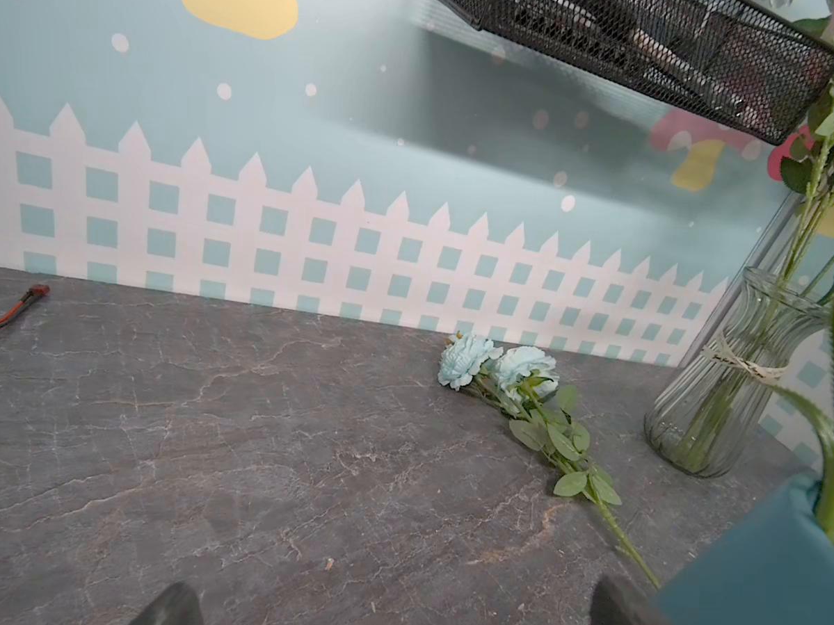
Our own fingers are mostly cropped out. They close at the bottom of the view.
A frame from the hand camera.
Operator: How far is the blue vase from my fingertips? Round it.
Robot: About 4 inches.
